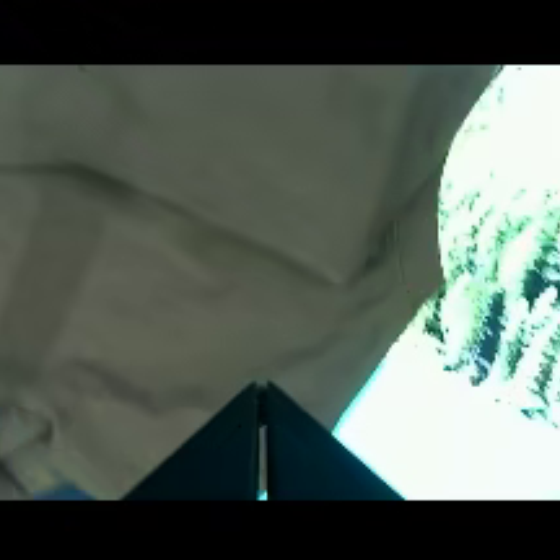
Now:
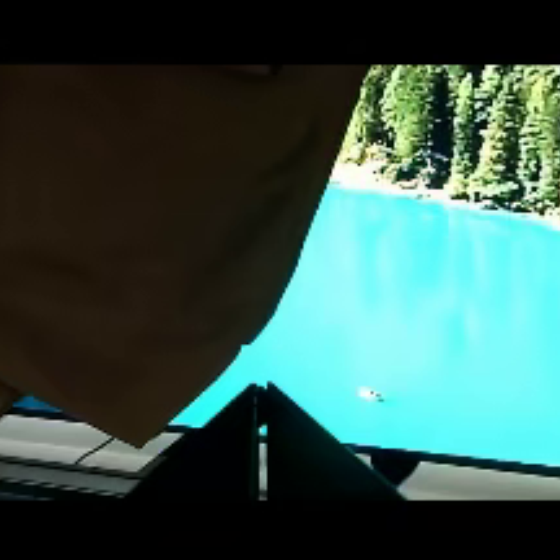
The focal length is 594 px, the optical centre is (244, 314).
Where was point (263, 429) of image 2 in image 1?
on the gripper
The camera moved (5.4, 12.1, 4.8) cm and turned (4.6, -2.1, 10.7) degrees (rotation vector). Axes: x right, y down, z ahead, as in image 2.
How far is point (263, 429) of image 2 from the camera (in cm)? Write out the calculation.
Match in image 1: it moves with the camera, so can't triangulate
Estimated depth ≈ 14.9 cm
